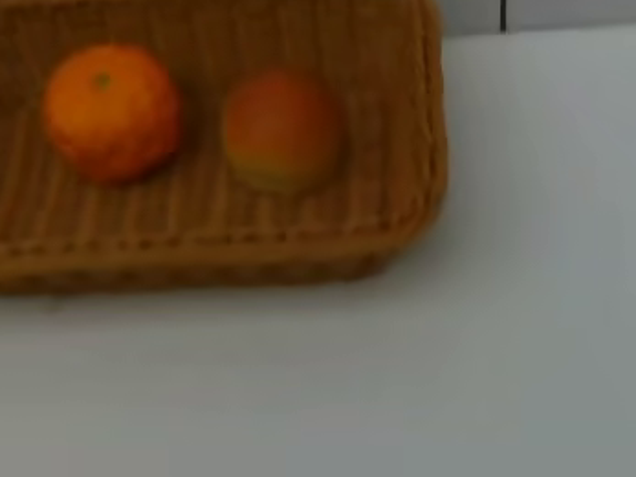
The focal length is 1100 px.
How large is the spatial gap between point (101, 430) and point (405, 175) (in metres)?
0.199

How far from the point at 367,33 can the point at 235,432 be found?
0.249 metres

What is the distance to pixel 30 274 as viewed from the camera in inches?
21.41

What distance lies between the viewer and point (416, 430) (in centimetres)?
52.8

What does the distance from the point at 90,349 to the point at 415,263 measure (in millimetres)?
176

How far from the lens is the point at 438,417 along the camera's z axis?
0.531 m

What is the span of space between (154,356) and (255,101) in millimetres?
142

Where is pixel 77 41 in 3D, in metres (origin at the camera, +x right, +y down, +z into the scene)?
(-0.137, -0.113, 0.661)

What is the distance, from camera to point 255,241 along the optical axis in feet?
1.736

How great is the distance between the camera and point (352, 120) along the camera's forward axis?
0.649 meters

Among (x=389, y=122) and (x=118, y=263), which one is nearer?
(x=118, y=263)

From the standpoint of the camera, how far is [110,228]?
61.5 cm

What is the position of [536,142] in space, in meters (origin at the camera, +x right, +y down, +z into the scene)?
(0.126, -0.056, 0.636)

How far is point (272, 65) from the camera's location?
2.176ft

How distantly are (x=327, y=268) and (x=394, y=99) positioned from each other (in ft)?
0.374

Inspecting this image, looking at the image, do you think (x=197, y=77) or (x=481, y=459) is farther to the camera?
(x=197, y=77)

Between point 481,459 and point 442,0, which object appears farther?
point 442,0

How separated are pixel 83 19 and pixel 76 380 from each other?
0.697 ft

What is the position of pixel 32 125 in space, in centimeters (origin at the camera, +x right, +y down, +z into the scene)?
(-16.7, -6.5, 67.2)

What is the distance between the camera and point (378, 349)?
1.838 ft

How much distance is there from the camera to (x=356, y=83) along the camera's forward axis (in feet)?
2.164
